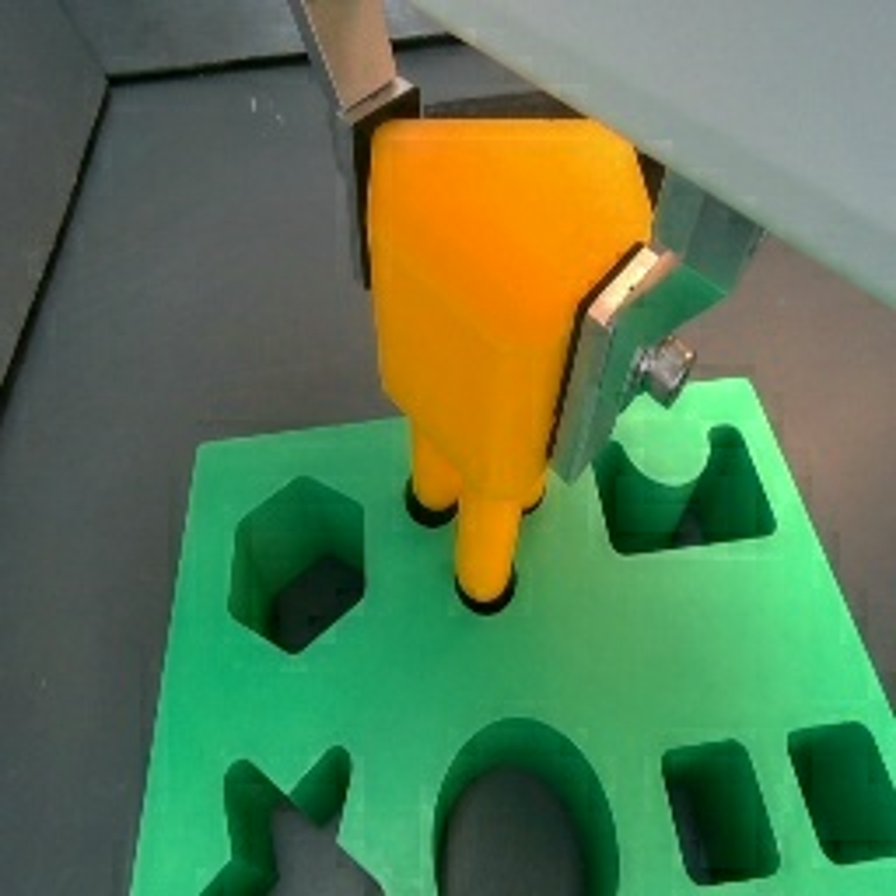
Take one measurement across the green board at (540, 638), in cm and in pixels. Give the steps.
True size ≈ 22.6 cm
Edges: (169, 638), (859, 638)
Apparent size = 859 - 169 = 690 px
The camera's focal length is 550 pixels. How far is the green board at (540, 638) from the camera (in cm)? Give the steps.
Depth = focal length × true size / apparent size = 550 × 22.6 / 690 = 18.0 cm
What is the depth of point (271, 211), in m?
0.36
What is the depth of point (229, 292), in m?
0.33
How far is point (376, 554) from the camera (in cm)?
19.4
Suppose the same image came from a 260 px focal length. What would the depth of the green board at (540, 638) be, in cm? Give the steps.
Depth = focal length × true size / apparent size = 260 × 22.6 / 690 = 8.5 cm
